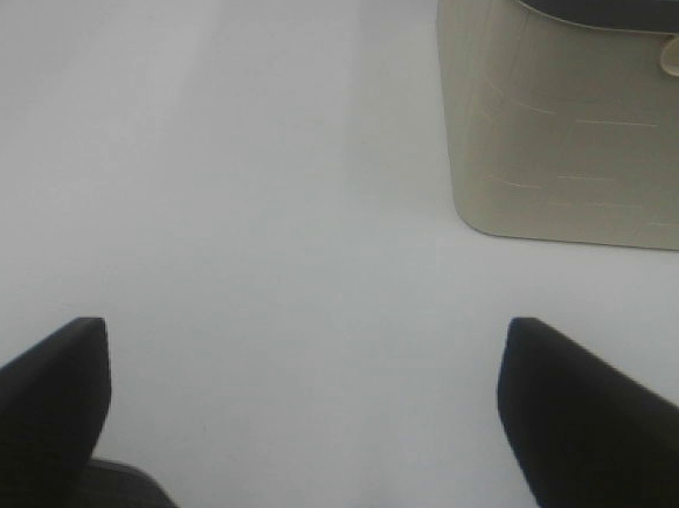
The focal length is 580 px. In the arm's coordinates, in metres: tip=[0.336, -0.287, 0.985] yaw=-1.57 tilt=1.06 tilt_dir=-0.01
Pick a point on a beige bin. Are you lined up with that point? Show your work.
Beige bin: pixel (552, 147)
Where the gripper would land, going straight down: below the image
Offset right in the image ≈ 0.160 m
Offset up in the image ≈ 0.206 m
Image right, in the arm's axes = (cos(yaw), sin(yaw)) = (cos(-1.57), sin(-1.57)) = (0.001, -1.000)
Image up, in the arm's axes = (-sin(yaw), cos(yaw)) = (1.000, 0.001)
Move = offset right × image right + offset up × image up = 0.160 × (0.001, -1.000) + 0.206 × (1.000, 0.001) = (0.206, -0.160) m
New position = tip + move = (0.336, -0.287) + (0.206, -0.160) = (0.542, -0.447) m
Length of the move = √(0.206² + (-0.160)²) = 0.261 m
Lined up (within 0.02 m)? 0.261 ≥ 0.02, so no
